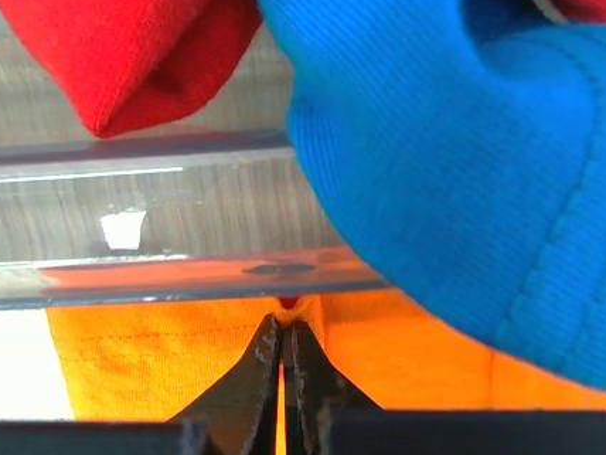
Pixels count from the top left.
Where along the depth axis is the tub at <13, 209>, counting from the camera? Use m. That's 0.151 metres.
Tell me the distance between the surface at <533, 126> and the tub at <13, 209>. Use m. That's roughly 0.145 metres.
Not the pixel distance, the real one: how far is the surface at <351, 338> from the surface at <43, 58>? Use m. About 0.117 metres.
